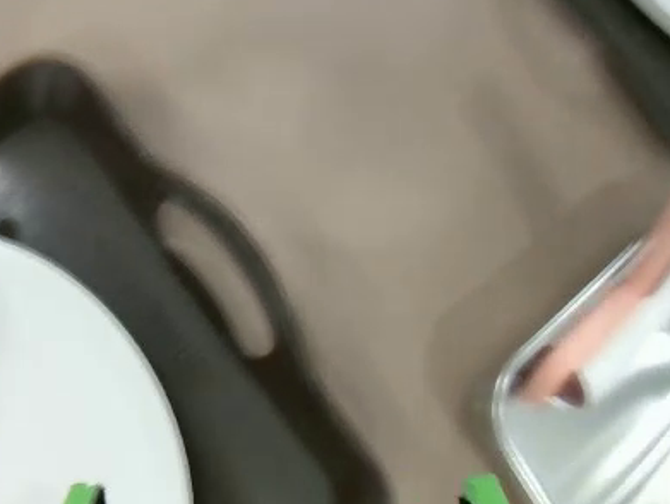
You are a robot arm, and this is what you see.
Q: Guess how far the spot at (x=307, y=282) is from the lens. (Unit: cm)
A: Roughly 29.9 centimeters.
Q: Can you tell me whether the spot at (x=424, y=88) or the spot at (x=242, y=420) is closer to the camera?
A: The spot at (x=242, y=420).
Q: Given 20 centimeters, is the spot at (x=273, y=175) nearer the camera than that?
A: No.
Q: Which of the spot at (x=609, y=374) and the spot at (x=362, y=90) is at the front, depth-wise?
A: The spot at (x=609, y=374).
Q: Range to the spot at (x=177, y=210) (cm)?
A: Roughly 29.4 centimeters.
